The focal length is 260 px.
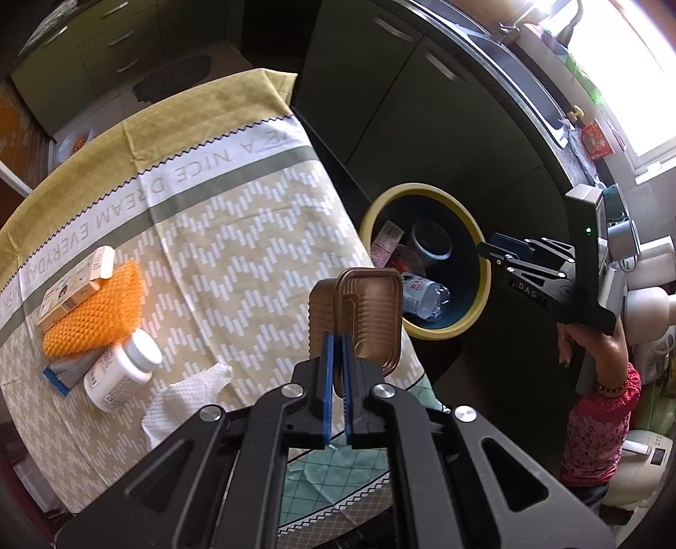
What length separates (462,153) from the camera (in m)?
0.54

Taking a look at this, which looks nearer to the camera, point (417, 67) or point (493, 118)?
point (493, 118)

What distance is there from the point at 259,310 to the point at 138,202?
18.0 centimetres

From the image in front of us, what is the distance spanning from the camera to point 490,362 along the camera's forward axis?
93.0 cm

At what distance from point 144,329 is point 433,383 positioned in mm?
1099

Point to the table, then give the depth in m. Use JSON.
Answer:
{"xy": [237, 237], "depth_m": 0.236}

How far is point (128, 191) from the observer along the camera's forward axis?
20.9 centimetres

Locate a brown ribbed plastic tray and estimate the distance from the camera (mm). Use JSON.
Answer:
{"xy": [366, 313], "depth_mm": 154}

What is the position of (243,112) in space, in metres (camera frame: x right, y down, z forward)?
(-0.109, -0.198, 0.252)

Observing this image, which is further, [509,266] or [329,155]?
[329,155]

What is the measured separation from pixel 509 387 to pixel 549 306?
40.92 inches

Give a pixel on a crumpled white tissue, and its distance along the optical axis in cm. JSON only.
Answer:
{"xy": [186, 399], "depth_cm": 17.4}

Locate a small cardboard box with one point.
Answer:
(76,285)

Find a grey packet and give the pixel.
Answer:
(70, 372)

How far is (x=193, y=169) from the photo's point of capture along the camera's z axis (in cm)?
23.4

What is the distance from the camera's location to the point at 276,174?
0.26 metres

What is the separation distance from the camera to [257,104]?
25.7 cm

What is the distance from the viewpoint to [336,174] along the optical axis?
3.313 ft

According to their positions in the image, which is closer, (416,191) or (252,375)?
(252,375)

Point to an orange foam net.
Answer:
(95,315)

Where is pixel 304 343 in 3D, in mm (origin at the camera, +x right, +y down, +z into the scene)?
(-29, 62, 236)

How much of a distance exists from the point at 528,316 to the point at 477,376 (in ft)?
1.83

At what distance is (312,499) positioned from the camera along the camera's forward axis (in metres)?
0.20
